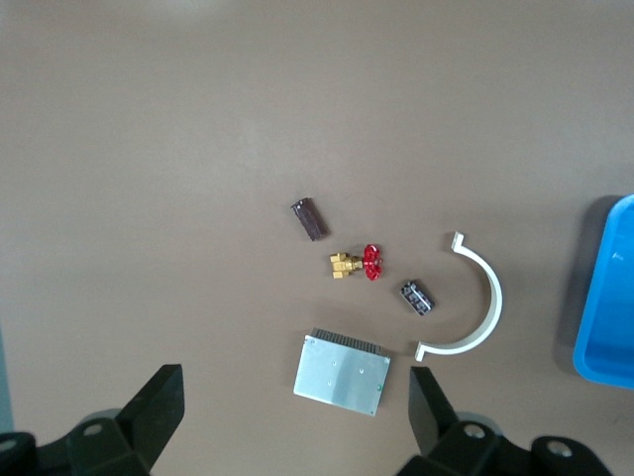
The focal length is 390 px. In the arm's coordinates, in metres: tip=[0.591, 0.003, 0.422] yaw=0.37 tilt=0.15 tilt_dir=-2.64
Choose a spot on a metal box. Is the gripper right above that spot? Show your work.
Metal box: at (342, 371)
Spot straight below the gripper: (355, 252)
Error right in the picture ≈ -0.020 m
Error up in the picture ≈ -0.175 m
Picture right, in the arm's axes = (cos(yaw), sin(yaw)) = (cos(0.37), sin(0.37)) = (0.932, 0.362)
Picture up, in the arm's axes = (-sin(yaw), cos(yaw)) = (-0.362, 0.932)
Move = error right × picture right + error up × picture up = -0.020 × (0.932, 0.362) + (-0.175) × (-0.362, 0.932) = (0.045, -0.170) m
New position = tip + move = (0.591, 0.003) + (0.045, -0.170) = (0.636, -0.167) m
Length of the move = √(0.045² + (-0.170)²) = 0.176 m
Lined up (within 0.02 m)? 0.176 ≥ 0.02, so no
